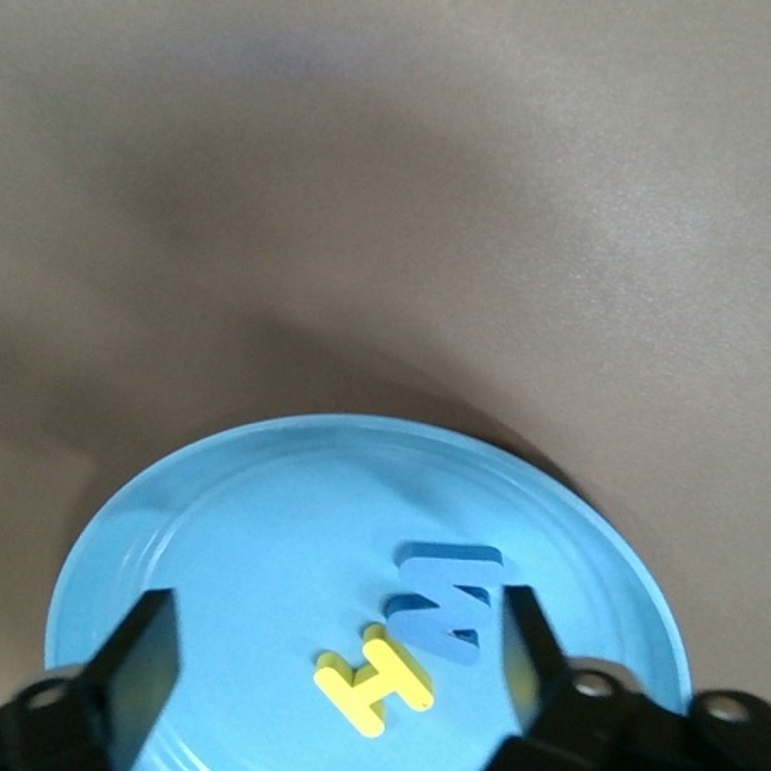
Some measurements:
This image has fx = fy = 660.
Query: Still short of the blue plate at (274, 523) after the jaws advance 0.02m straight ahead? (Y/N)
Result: Y
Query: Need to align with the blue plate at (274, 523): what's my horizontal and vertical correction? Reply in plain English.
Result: Approximately 0.023m to the left and 0.006m up.
